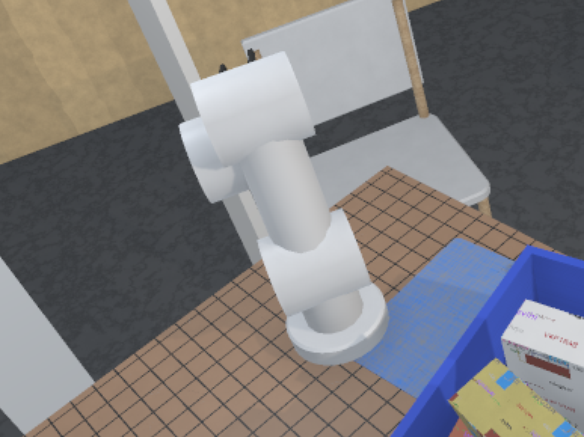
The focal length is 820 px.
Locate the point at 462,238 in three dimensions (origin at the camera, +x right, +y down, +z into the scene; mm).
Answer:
(261, 31, 1245)

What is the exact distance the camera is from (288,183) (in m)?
1.02

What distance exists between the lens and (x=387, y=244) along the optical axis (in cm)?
129.0

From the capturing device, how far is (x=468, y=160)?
206.6cm

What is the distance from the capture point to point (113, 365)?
2.58 m

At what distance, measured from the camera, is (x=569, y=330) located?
33.22 inches

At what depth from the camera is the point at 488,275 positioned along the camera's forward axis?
117.2 centimetres

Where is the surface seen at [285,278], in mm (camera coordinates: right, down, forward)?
(-7, 75, 1053)

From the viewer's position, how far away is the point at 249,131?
3.242 feet

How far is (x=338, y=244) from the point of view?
105.2 centimetres

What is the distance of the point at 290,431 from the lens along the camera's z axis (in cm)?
107.8
